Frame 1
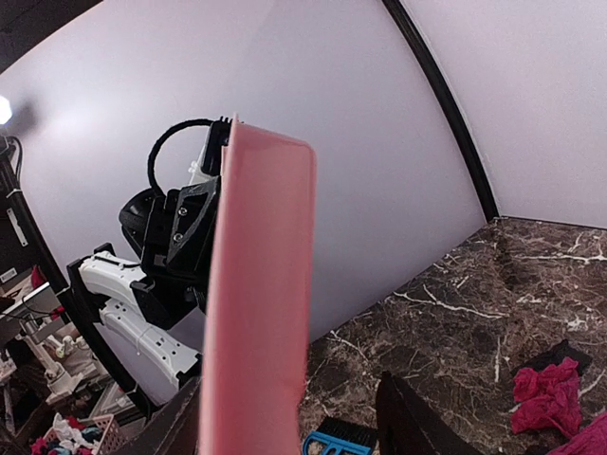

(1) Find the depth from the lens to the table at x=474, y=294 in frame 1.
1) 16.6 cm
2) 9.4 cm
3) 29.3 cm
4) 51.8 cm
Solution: 4
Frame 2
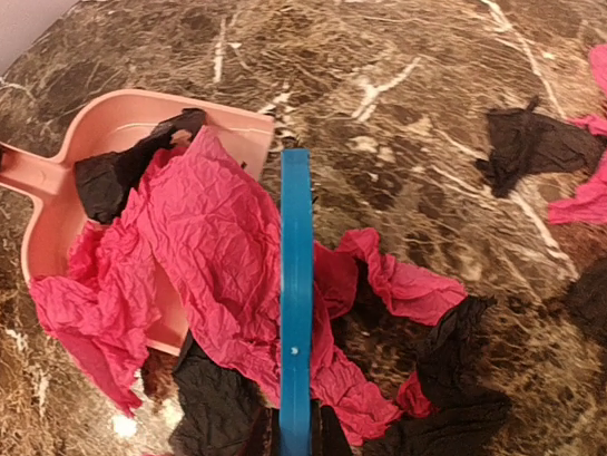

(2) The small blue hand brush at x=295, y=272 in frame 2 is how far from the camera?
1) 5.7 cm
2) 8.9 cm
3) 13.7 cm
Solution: 2
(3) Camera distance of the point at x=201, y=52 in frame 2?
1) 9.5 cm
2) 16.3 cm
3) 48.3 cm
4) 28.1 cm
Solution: 4
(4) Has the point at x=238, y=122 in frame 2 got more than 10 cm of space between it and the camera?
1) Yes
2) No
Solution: 1
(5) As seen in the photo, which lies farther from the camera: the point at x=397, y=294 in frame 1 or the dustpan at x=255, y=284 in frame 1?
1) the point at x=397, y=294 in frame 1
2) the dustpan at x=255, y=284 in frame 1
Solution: 1
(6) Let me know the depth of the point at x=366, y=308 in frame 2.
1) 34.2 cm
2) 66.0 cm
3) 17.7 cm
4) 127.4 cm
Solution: 3
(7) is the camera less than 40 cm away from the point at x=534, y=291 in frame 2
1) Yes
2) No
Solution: 1
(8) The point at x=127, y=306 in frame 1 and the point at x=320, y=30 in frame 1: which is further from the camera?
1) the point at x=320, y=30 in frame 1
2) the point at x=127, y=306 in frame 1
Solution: 1
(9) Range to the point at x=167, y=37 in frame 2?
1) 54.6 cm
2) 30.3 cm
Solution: 2
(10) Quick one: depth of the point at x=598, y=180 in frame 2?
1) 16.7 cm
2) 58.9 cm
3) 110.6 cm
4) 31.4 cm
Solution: 1
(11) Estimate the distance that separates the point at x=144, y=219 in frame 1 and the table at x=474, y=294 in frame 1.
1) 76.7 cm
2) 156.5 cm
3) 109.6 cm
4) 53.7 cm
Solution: 4
